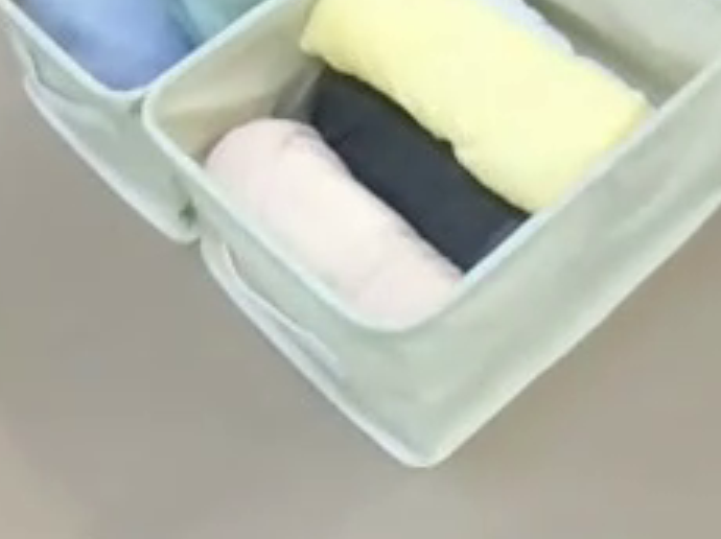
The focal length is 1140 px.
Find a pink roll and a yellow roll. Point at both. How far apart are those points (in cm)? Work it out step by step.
Pink roll: pixel (280, 170), depth ≈ 64.5 cm
Yellow roll: pixel (531, 114), depth ≈ 57.7 cm
Offset in the image plane ≈ 13.7 cm
Depth offset = 64.5 − 57.7 = 6.8 cm
Straight-line distance = √(offset in the image plane² + depth offset²) = √(13.7² + 6.8²) = 15.3 cm
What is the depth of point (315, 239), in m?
0.620
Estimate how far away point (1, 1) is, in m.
0.667
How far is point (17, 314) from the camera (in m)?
0.711
